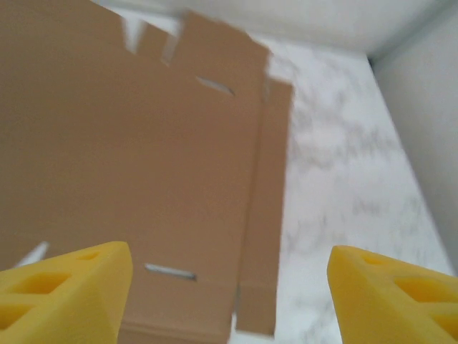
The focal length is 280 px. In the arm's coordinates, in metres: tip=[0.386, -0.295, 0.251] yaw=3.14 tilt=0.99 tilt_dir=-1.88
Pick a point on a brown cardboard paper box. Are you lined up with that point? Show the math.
Brown cardboard paper box: pixel (122, 148)
Where the gripper would land if lowered straight down: (137, 278)
Gap right in the image ≈ -0.038 m
Gap up in the image ≈ 0.147 m
Image right, in the arm's axes = (cos(yaw), sin(yaw)) = (cos(3.14), sin(3.14)) = (-1.000, 0.002)
Image up, in the arm's axes = (-sin(yaw), cos(yaw)) = (-0.002, -1.000)
Move = gap right × image right + gap up × image up = -0.038 × (-1.000, 0.002) + 0.147 × (-0.002, -1.000) = (0.038, -0.147) m
Goal = tip + move = (0.386, -0.295) + (0.038, -0.147) = (0.424, -0.442) m
Distance to move = √(0.038² + (-0.147)²) = 0.152 m
Lined up (within 0.02 m)? 0.152 ≥ 0.02, so no
